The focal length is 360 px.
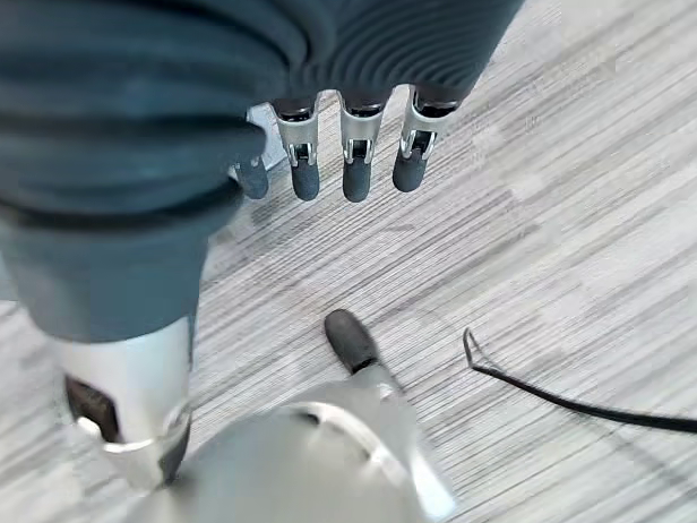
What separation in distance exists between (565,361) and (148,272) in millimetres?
648

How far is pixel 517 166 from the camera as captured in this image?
0.620 meters

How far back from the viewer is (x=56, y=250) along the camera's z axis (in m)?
0.056

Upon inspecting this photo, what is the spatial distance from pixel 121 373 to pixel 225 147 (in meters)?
0.067

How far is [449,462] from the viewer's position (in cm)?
56.9

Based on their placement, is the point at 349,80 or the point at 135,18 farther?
the point at 349,80

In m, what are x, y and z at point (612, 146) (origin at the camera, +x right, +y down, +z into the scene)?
(0.422, -0.183, 0.609)

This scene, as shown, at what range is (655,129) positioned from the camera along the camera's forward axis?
605mm

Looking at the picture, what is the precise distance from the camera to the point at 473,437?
570mm

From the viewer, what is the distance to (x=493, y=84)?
64.6 centimetres

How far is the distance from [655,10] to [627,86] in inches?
5.95

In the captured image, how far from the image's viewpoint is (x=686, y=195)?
1.927ft

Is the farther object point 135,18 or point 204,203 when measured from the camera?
point 204,203

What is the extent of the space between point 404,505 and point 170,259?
235 mm

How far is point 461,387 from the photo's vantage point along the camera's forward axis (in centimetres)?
58.1

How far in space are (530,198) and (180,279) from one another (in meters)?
0.636

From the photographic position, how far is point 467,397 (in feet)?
1.897

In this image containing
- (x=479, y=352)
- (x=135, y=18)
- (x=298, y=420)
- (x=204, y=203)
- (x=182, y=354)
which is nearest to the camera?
(x=135, y=18)

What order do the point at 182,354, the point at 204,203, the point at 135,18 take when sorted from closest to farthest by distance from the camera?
the point at 135,18 → the point at 204,203 → the point at 182,354

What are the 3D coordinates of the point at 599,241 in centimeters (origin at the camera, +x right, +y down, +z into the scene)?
(39.4, -3.0, 59.1)

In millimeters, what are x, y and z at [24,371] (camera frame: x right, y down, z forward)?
(-662, 225, 677)

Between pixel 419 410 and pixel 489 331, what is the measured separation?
17.2cm

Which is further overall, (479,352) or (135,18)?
(479,352)
